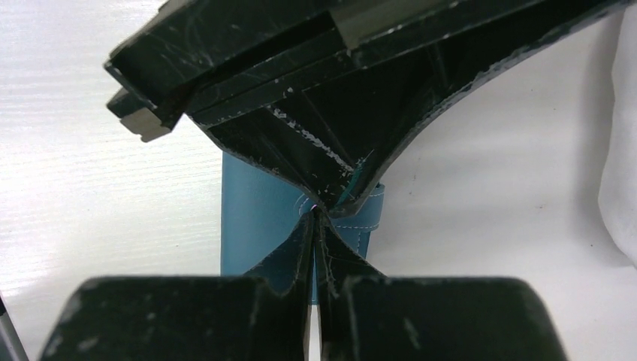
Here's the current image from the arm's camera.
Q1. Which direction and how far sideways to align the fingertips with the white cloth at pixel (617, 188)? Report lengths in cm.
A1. Right: 14.5 cm

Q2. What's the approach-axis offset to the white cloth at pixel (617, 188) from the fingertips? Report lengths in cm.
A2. ~1.3 cm

